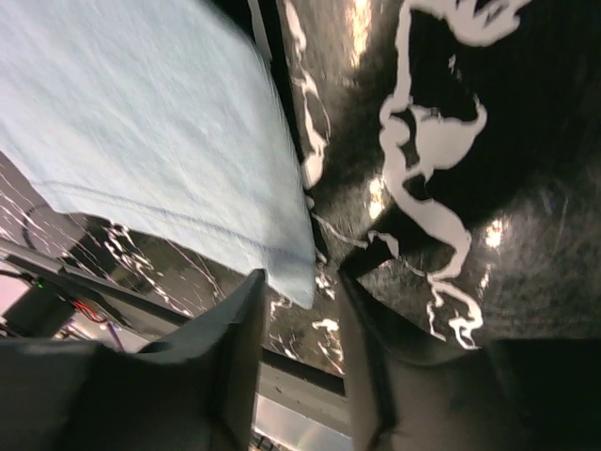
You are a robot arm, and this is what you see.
Along the tool axis, the cloth seen at column 145, row 122 sits beyond the tool tip by 3 cm.
To grasp the cloth seen at column 145, row 122, the jaws have to slide left.
